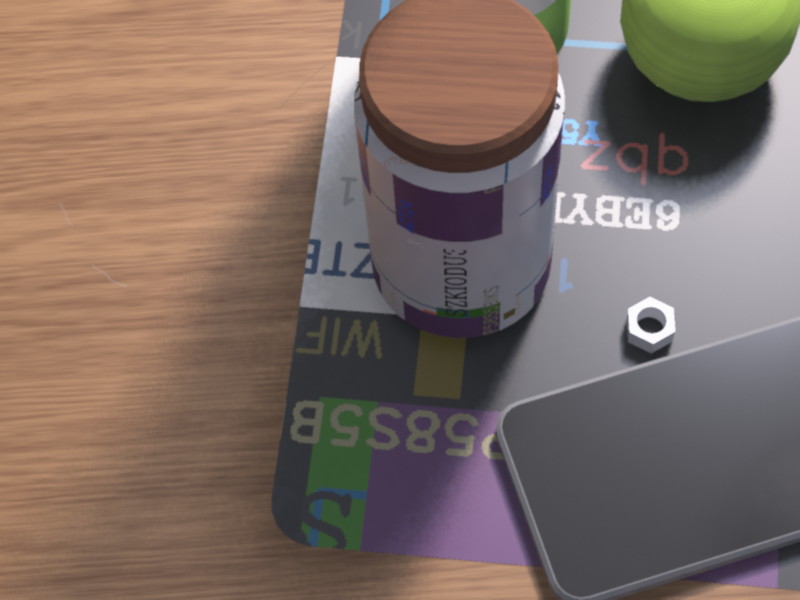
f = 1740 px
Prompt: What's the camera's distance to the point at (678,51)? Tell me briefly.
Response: 63 centimeters or so.

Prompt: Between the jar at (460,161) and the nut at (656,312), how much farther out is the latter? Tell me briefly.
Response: 11 centimeters behind.

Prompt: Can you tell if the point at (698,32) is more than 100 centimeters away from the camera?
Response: No

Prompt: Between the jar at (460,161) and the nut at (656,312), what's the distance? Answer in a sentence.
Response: My estimate is 14 centimeters.

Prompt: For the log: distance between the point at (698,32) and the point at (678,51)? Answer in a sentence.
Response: That's roughly 1 centimeter.

